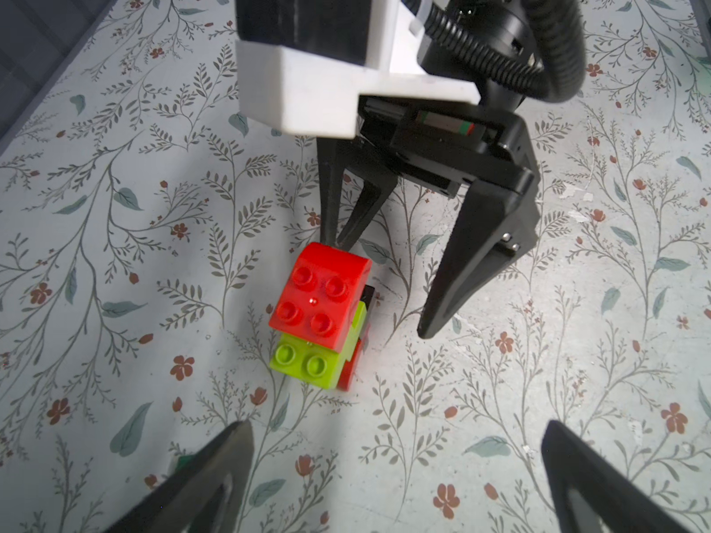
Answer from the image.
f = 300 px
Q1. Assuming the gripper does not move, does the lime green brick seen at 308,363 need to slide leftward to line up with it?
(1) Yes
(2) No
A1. 2

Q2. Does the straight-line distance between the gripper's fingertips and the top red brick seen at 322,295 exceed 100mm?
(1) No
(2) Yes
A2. 1

